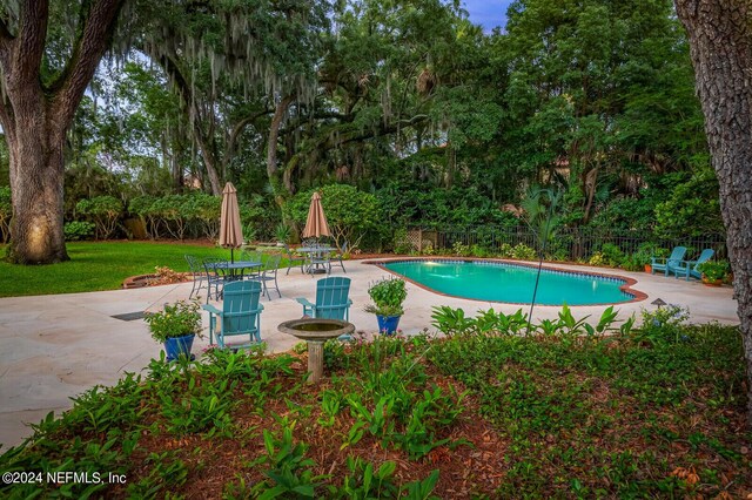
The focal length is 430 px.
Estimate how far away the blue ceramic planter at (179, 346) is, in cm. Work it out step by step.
Endpoints: (163, 344), (192, 344)
Real span ≈ 30.6 cm
Span in the image = 192 - 163 = 29 px
Depth = focal length × real span / span in the image = 430 × 30.6 / 29 = 453.7 cm
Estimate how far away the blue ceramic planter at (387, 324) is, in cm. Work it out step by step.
Endpoints: (376, 317), (400, 317)
Real span ≈ 31.0 cm
Span in the image = 400 - 376 = 24 px
Depth = focal length × real span / span in the image = 430 × 31.0 / 24 = 555.4 cm
